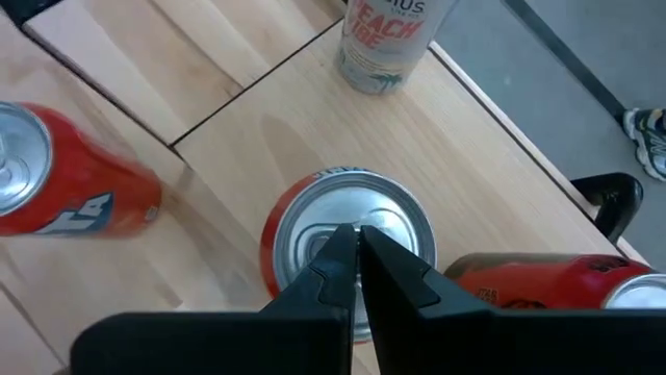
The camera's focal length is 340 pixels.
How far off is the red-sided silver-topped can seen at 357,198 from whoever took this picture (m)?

0.125 m.

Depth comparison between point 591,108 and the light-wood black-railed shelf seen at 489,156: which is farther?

Point 591,108.

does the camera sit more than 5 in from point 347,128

Yes.

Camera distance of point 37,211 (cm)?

15.0 cm.

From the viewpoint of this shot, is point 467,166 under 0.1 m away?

No.

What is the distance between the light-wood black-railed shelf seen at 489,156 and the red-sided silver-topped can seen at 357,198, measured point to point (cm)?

17.3 cm.

